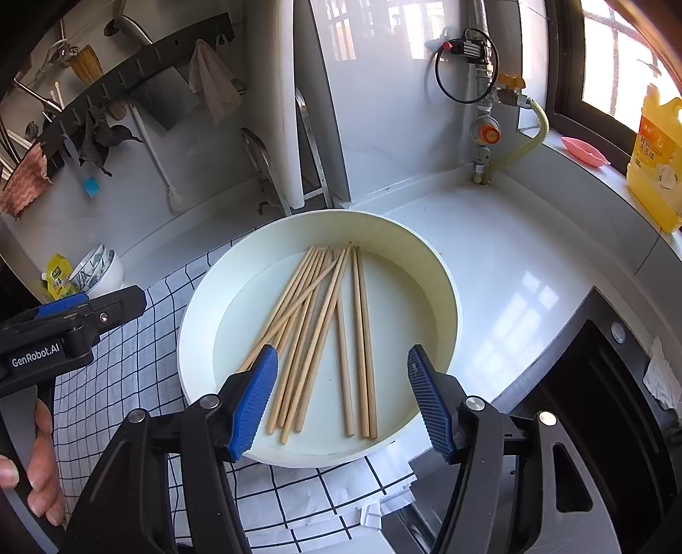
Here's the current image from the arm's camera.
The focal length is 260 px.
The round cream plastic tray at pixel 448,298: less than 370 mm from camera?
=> Yes.
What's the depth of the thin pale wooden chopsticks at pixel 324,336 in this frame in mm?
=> It's 270 mm away.
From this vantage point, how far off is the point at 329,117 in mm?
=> The point at 329,117 sits about 292 mm away.
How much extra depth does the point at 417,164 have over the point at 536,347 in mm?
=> Looks like 153 mm.
